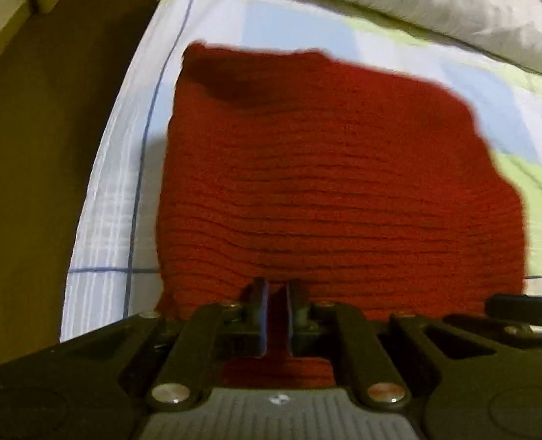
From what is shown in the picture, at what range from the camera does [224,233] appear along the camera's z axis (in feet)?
0.564

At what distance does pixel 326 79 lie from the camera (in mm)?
215

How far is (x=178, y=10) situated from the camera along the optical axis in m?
0.375

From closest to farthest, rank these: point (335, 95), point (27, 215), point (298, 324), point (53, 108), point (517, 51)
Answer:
point (298, 324) < point (335, 95) < point (517, 51) < point (27, 215) < point (53, 108)

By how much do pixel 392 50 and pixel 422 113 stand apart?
9.82 inches

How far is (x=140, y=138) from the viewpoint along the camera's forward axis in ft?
0.945

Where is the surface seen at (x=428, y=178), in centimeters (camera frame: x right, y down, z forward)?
(10.1, -2.6, 22.0)

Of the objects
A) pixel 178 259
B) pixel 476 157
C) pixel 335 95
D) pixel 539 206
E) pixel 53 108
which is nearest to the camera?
pixel 178 259

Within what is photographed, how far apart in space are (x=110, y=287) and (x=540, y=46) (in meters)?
0.739

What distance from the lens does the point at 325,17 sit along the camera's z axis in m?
0.432

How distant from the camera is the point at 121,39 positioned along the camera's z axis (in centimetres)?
108.7

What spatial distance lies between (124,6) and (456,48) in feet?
4.099

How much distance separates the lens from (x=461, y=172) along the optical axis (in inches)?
9.55

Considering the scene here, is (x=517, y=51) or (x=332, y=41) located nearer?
(x=332, y=41)

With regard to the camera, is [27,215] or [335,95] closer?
[335,95]

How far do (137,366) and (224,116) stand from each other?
158 millimetres

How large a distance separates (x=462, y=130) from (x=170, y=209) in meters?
0.234

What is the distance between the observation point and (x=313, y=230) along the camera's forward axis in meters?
0.181

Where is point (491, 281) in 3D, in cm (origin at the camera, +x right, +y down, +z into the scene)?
(14.8, 4.4, 21.3)

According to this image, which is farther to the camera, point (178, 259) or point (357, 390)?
point (178, 259)

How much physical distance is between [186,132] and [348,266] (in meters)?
0.111

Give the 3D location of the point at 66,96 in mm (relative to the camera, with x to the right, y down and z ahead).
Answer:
(-628, -365, 945)

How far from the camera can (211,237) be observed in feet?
0.552
